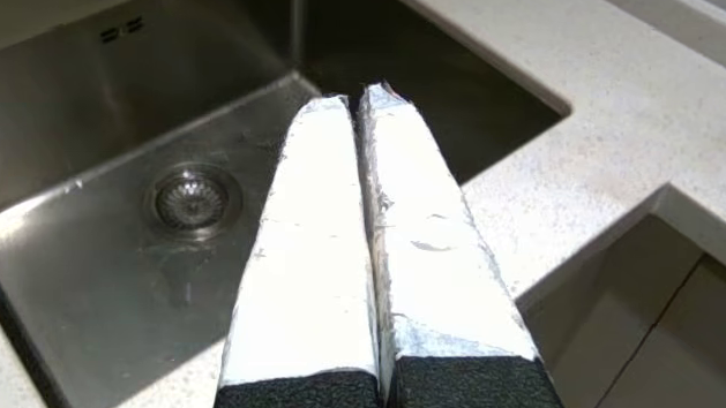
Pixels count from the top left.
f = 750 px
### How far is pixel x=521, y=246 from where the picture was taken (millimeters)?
around 595 mm

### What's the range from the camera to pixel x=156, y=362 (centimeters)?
around 74.2 cm

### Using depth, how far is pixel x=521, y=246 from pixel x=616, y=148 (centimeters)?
around 15.0 cm

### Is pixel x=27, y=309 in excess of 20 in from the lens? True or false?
true

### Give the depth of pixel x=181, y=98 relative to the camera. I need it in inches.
around 35.6 in

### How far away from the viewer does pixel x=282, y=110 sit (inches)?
around 38.4 in

